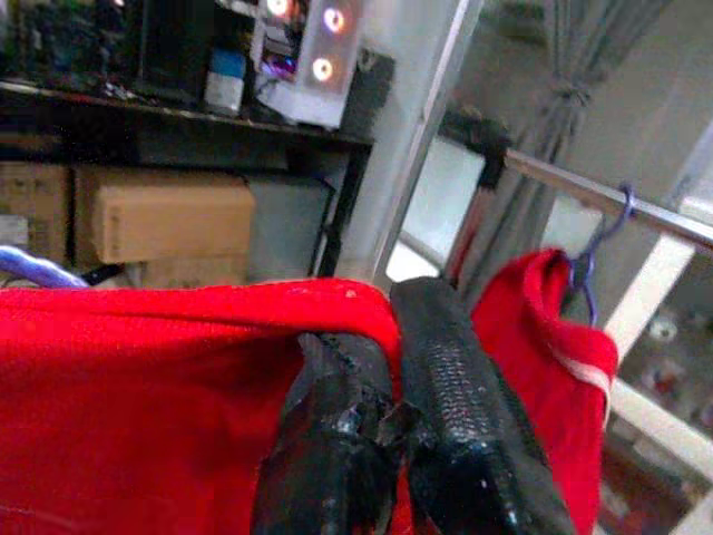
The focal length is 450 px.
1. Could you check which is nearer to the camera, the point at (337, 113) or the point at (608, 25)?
the point at (608, 25)
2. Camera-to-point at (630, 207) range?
35.9cm
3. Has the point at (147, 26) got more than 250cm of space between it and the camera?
no
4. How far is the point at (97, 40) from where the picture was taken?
110.9cm
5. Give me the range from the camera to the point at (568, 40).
116.7cm
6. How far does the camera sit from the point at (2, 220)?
126.5cm
